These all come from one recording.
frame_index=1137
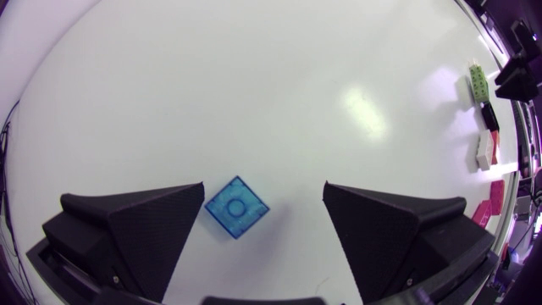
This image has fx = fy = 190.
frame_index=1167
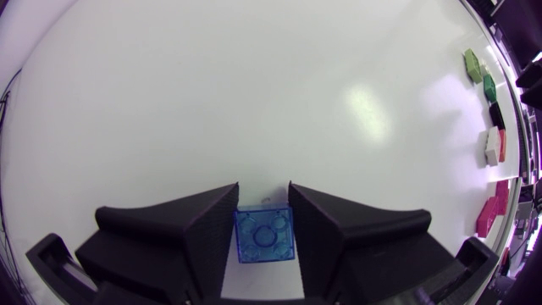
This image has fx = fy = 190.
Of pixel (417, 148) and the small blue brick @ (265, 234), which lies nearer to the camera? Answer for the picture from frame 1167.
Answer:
The small blue brick @ (265, 234) is nearer the lens.
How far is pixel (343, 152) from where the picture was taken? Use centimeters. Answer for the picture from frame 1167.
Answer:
Its depth is about 12.1 cm.
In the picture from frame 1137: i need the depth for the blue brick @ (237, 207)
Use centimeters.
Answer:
It's roughly 11.6 cm from the lens.
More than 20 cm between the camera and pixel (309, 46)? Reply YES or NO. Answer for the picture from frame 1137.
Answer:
NO
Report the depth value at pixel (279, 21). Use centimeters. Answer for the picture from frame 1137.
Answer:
Its depth is about 17.7 cm.
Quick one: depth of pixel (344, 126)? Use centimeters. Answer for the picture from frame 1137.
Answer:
Approximately 15.0 cm.
